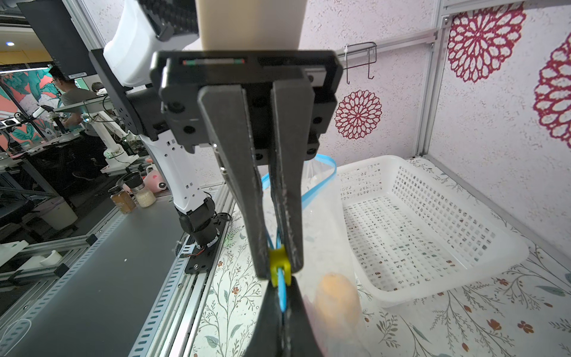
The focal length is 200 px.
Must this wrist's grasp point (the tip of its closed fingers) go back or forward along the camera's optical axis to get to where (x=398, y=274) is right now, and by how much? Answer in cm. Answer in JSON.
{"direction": "forward", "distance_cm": 31.3}

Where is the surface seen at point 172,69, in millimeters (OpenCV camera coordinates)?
(-52, -45, 93)

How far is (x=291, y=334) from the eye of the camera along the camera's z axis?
62 mm

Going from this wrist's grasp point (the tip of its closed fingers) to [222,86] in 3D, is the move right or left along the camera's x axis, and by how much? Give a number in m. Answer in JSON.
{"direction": "left", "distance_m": 0.026}

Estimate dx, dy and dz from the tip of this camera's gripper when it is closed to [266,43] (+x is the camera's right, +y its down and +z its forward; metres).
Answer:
(-0.008, -0.112, 0.006)

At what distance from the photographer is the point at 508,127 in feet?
1.549

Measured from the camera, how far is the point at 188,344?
385 millimetres

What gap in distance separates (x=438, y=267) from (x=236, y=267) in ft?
1.463

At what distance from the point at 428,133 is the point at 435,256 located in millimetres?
491

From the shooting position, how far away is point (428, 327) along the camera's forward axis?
332 mm

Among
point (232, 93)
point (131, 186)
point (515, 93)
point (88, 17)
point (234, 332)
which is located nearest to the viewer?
point (232, 93)

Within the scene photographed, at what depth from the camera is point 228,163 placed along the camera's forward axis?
0.271 feet

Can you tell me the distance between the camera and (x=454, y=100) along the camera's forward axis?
2.010 ft

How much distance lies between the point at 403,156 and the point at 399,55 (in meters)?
0.356

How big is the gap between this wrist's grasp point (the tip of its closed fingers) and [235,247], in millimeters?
500

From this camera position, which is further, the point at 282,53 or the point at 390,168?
the point at 390,168

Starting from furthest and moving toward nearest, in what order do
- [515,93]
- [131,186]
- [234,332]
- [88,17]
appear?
1. [131,186]
2. [88,17]
3. [515,93]
4. [234,332]

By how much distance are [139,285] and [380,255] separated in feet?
1.992

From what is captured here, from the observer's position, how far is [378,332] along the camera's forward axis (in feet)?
1.121

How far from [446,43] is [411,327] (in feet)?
2.379

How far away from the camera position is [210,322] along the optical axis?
409 millimetres

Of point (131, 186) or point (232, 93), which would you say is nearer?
point (232, 93)

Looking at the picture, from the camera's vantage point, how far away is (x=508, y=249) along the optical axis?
0.318 meters

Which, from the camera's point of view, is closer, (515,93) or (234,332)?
(234,332)

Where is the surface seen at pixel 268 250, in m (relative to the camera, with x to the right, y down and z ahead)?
(-0.006, 0.029, 0.080)

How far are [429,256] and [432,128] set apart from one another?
494 mm

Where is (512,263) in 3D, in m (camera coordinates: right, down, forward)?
(0.334, 0.124, 0.290)
